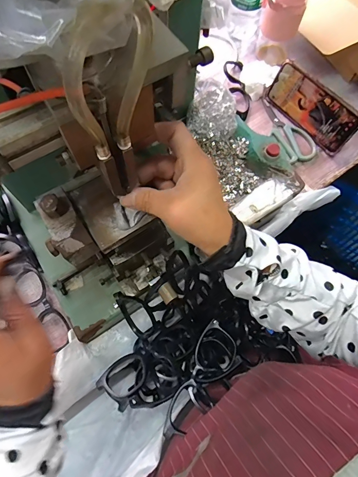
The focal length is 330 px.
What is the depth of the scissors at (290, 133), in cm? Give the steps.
Opposite edges: (263, 99), (307, 162)
Physical size across the view ≈ 13.3 cm
Apparent size = √((307 − 263)² + (162 − 99)²) = 77 px
Distance = focal length × physical size ÷ apparent size = 330 × 13.3 ÷ 77 = 57.0 cm
